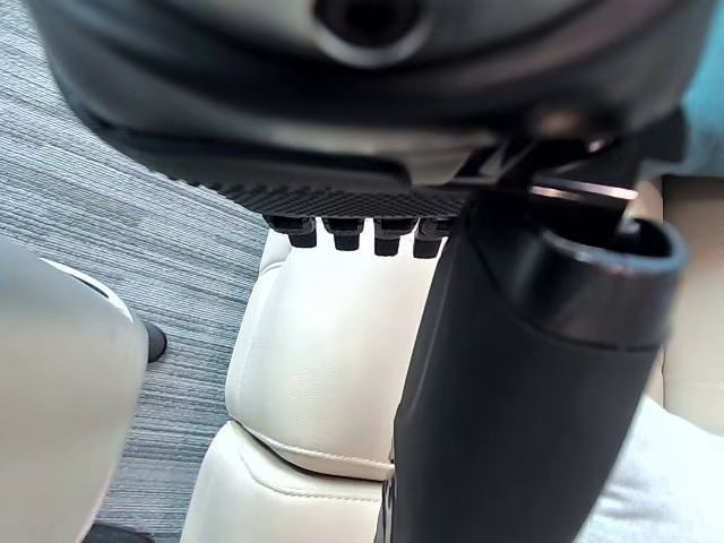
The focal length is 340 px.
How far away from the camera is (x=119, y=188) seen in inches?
20.89

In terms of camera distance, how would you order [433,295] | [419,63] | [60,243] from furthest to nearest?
1. [60,243]
2. [433,295]
3. [419,63]

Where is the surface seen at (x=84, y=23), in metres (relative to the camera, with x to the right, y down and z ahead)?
(-0.035, -0.032, 0.039)

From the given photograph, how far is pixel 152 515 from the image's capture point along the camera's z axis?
51.6 cm

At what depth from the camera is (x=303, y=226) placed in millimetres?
112

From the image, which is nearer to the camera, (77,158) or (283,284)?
(283,284)

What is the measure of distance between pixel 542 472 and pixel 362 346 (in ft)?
0.71

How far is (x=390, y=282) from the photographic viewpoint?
27.8 centimetres

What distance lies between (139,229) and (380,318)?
0.48 meters

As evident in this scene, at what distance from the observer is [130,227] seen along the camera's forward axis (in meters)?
0.53

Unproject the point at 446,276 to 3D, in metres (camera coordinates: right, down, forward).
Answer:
(0.013, -0.002, 0.064)

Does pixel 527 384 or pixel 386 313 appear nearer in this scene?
pixel 527 384

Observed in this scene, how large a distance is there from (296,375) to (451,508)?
224 millimetres

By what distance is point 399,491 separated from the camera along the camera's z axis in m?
0.08

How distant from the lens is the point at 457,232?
0.06m

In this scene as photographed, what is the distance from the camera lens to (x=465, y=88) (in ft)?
0.16

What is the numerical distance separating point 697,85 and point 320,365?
599 mm

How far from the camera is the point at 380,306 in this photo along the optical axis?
273mm

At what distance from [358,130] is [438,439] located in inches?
2.19

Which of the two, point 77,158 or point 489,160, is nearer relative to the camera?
point 489,160

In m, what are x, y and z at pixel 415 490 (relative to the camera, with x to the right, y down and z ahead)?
(0.008, 0.042, 0.070)

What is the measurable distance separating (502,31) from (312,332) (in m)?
0.25

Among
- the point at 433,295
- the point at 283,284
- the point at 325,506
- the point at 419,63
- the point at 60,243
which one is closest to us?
the point at 419,63
